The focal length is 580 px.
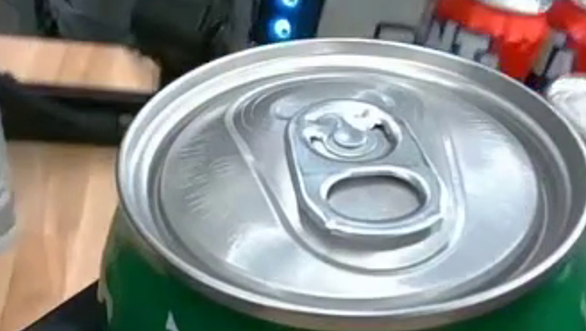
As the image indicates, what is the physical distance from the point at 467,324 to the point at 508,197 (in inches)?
0.76

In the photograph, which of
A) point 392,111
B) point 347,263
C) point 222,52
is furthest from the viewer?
point 222,52

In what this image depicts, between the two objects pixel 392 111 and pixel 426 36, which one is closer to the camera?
pixel 392 111

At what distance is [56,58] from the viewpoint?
65.9 cm

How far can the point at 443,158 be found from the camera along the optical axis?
78 mm

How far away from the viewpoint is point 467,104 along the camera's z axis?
8.8 cm

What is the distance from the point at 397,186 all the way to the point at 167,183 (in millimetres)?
29

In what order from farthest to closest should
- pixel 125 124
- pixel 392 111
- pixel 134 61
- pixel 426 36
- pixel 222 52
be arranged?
pixel 134 61
pixel 125 124
pixel 222 52
pixel 426 36
pixel 392 111

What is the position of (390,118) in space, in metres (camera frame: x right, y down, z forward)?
(0.014, -0.007, 0.084)

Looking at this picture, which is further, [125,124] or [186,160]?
[125,124]

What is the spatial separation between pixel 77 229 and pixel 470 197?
0.460 metres

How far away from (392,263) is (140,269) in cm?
3.0

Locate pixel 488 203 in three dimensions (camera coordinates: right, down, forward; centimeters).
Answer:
(2.4, 0.5, 7.3)

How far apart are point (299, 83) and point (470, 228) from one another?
1.41 inches

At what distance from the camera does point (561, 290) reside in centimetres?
6.8

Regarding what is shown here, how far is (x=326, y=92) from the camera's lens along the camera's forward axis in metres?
0.089

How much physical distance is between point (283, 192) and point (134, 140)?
2.2 centimetres

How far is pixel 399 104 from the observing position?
3.42 inches

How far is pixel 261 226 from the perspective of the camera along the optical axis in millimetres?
69

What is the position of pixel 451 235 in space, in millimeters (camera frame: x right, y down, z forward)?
(19, 8, 69)

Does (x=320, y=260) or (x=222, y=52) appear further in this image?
(x=222, y=52)

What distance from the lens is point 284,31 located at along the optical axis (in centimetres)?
199.5

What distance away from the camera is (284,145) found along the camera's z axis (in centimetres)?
7.9
